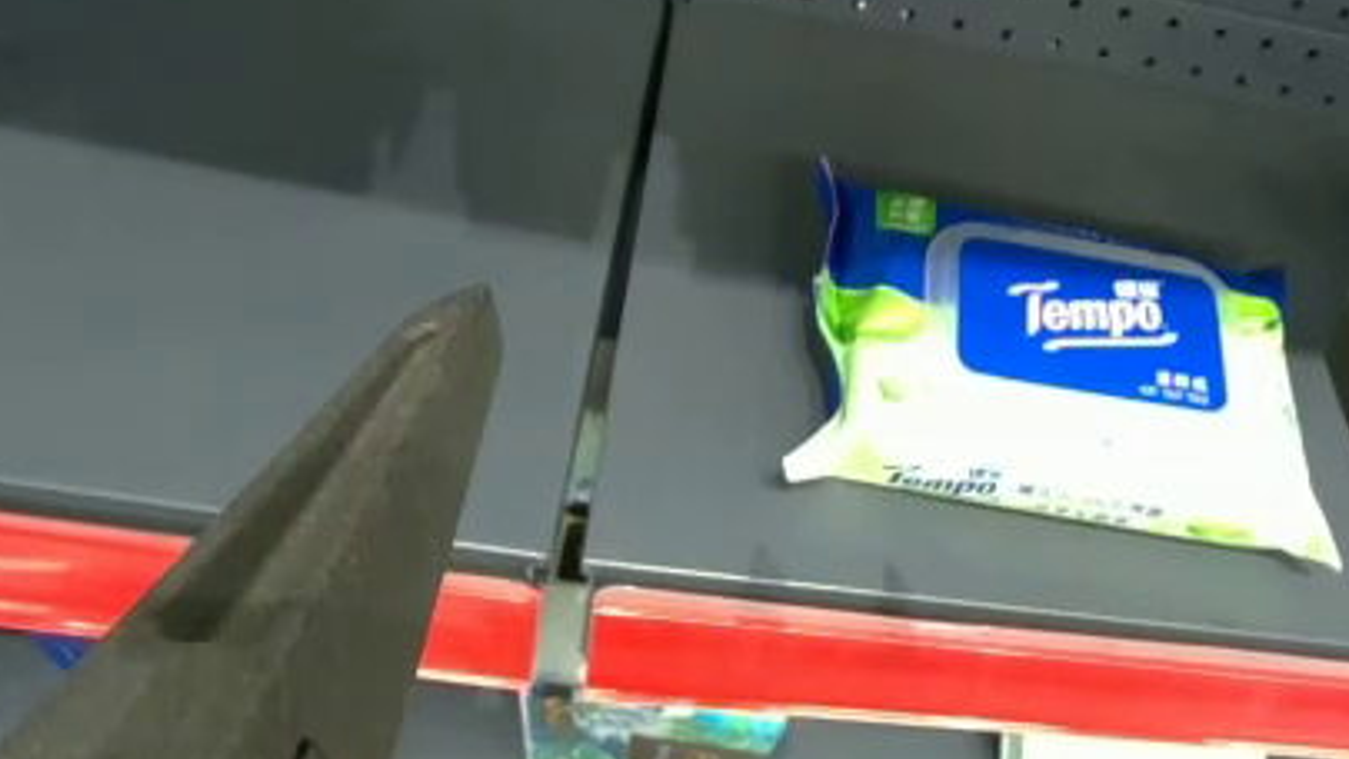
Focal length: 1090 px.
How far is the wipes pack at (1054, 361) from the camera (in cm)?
39.3
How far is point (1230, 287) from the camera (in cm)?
41.5
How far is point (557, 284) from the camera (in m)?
0.406
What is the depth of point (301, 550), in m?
0.084
